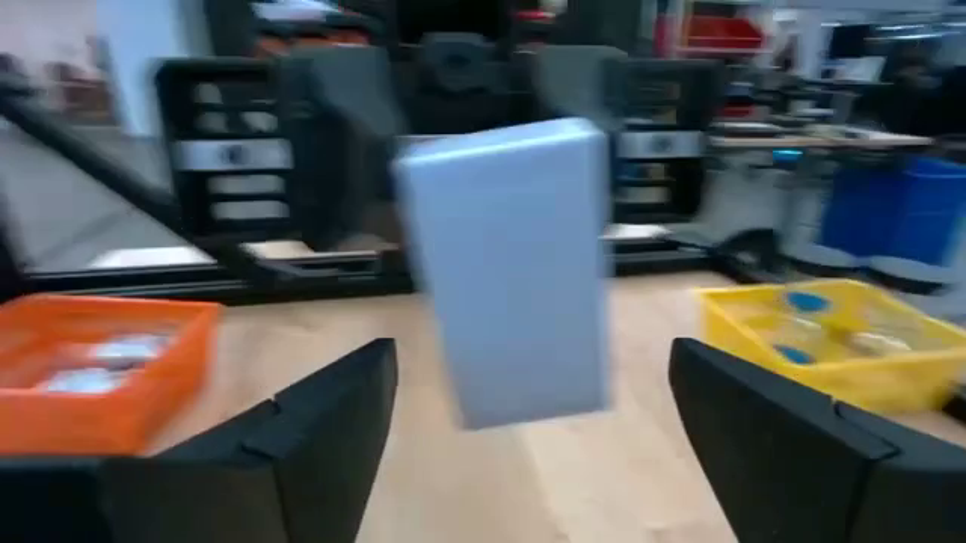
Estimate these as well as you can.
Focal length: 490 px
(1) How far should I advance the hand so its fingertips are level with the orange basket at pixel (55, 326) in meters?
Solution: 0.235 m
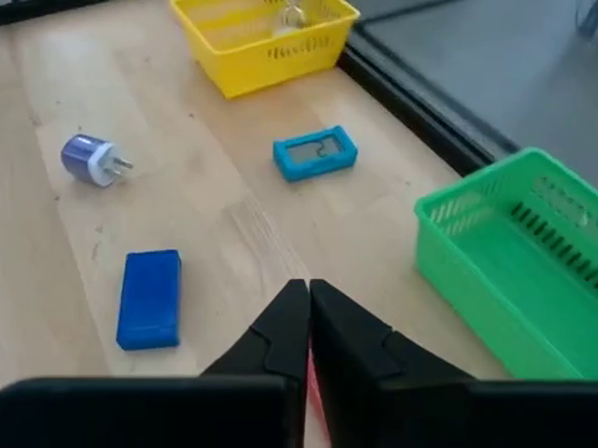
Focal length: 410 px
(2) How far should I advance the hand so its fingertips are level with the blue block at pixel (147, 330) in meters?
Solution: 0.105 m
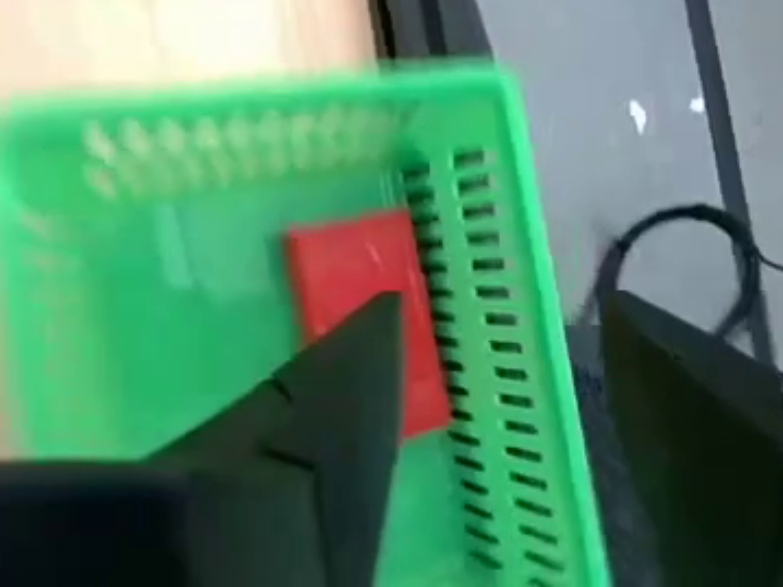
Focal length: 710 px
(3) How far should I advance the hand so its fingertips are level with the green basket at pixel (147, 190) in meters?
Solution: 0.062 m
